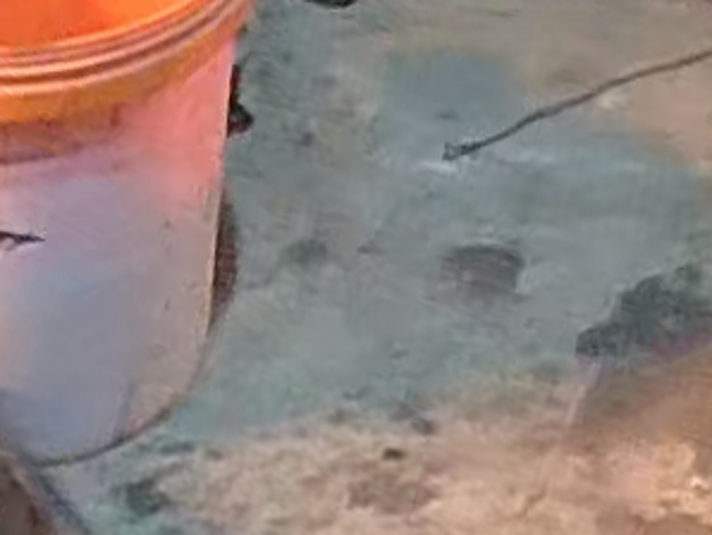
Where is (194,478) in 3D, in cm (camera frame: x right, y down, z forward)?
(-11.1, 14.5, 96.8)

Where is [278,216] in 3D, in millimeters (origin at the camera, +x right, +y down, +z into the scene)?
(-64, -42, 1154)

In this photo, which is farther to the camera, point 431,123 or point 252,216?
point 431,123

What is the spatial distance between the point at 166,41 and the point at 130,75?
2.8cm

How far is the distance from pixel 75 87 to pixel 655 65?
29.64 inches

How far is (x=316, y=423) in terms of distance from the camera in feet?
3.332

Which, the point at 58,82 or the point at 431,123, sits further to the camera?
the point at 431,123

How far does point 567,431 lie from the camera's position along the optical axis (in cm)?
101.0

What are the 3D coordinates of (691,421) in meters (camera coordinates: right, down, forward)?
(0.244, 0.112, 1.058)

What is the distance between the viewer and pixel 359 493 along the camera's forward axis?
968mm

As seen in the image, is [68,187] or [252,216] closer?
[68,187]

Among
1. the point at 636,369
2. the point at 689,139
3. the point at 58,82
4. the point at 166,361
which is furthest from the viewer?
the point at 689,139

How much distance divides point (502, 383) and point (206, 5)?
1.309 ft

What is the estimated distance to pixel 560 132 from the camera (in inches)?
49.91

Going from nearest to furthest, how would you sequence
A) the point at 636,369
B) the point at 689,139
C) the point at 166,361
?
the point at 166,361, the point at 636,369, the point at 689,139

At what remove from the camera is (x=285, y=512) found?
0.952 m

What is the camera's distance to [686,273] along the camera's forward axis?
1.159 meters

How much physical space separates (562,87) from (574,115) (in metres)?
0.042

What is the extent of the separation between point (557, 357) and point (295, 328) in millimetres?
197

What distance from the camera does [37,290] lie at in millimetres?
838

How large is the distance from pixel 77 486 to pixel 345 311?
0.839 ft

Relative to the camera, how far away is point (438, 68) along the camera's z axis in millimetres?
1338

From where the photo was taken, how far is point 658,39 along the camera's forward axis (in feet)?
4.491
